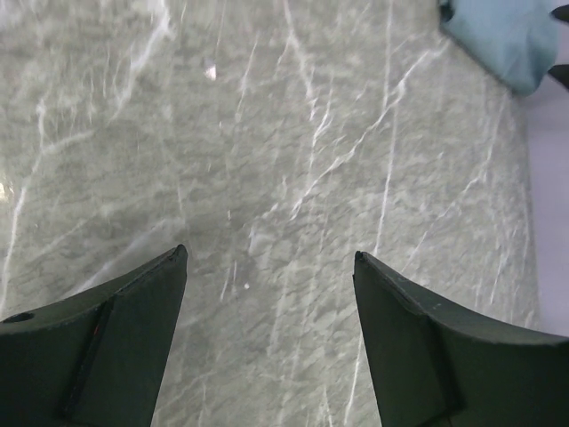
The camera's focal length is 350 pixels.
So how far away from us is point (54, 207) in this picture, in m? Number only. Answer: 0.193
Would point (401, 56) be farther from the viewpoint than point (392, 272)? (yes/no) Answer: yes
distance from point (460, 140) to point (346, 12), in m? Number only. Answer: 0.236
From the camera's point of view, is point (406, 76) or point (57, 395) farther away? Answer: point (406, 76)
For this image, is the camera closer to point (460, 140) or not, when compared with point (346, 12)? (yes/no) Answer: no
